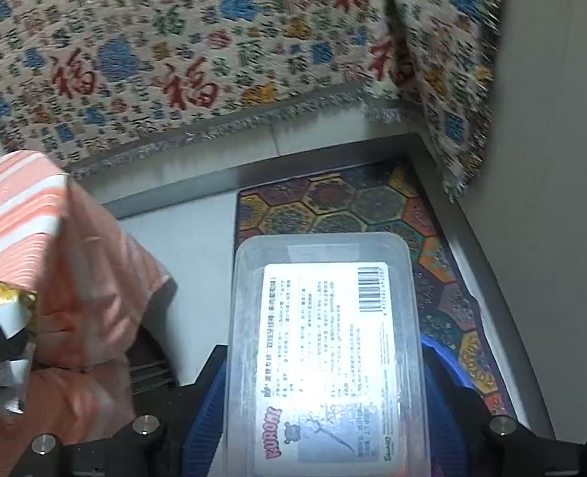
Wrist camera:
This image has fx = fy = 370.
Is the spot at pixel (240, 387) nearer than 5.5 cm to the camera or not? Answer yes or no. -> No
Distance, the spot at pixel (448, 31) to the spot at pixel (240, 387)? -> Close to 49.4 cm.
Is the spot at pixel (140, 166) nearer to the point the photo was taken from than the spot at pixel (222, 408)? Answer yes or no. -> No
the depth at the spot at pixel (101, 87)? -> The depth is 64.4 cm.
Distance, the spot at pixel (140, 166) to the spot at pixel (483, 17)? -> Just about 80.5 cm.
How much distance lies between the spot at pixel (269, 440) and the spot at pixel (101, 87), point to point? -> Looks like 78.3 cm.
What's the camera's distance to the spot at pixel (448, 31)? -> Looks like 39.9 cm.
